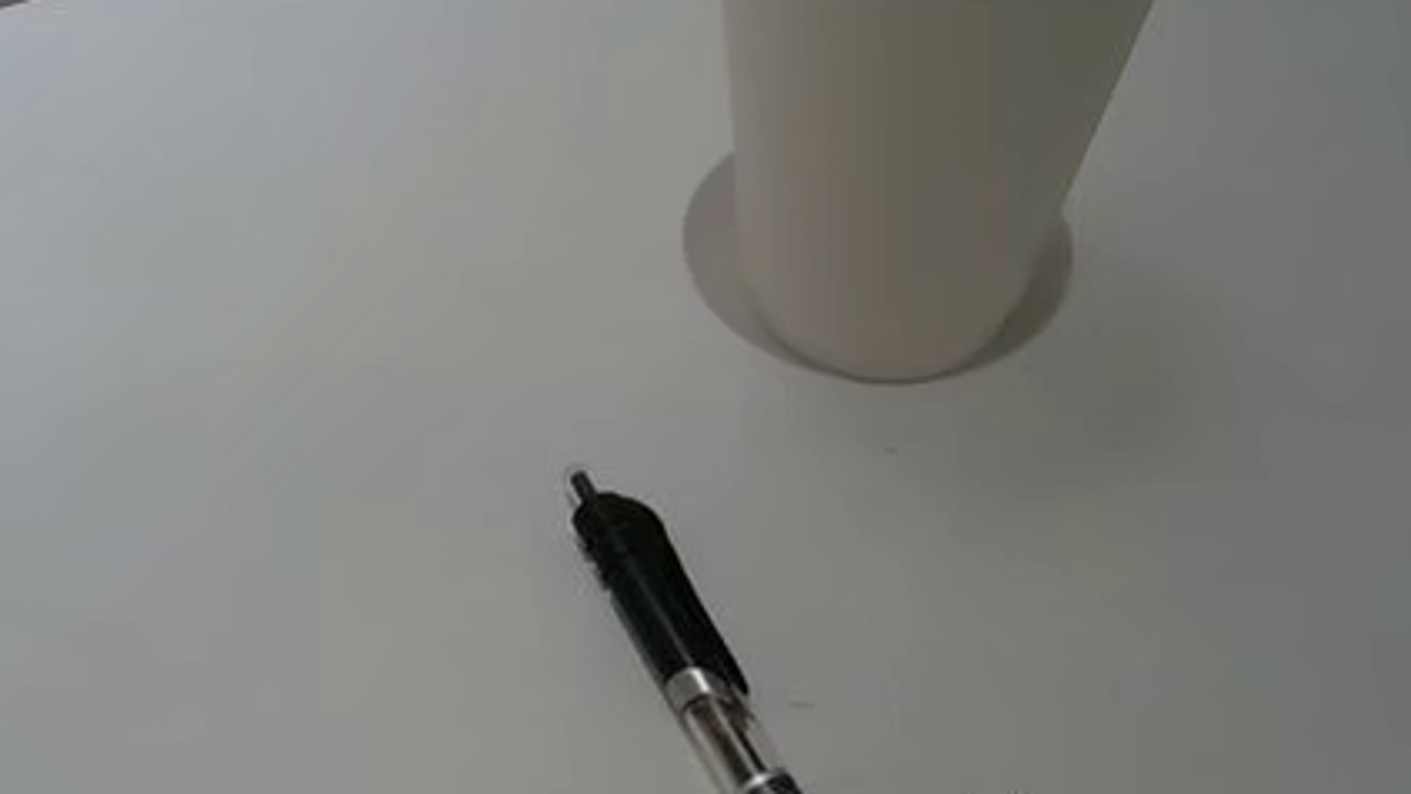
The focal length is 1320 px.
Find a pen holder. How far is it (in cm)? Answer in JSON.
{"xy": [952, 81], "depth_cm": 21.1}
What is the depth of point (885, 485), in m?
0.271
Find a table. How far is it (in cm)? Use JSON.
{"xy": [71, 482], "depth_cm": 27.0}
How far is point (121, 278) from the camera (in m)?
0.306
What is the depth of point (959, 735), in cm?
23.8
